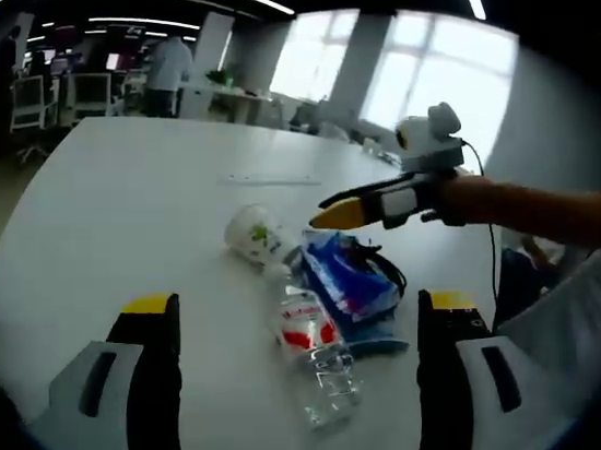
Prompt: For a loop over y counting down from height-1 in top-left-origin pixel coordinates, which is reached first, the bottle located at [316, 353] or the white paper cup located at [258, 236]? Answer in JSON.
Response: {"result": "the bottle"}

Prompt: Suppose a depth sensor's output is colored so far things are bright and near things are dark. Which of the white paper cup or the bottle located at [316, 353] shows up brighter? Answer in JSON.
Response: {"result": "the white paper cup"}

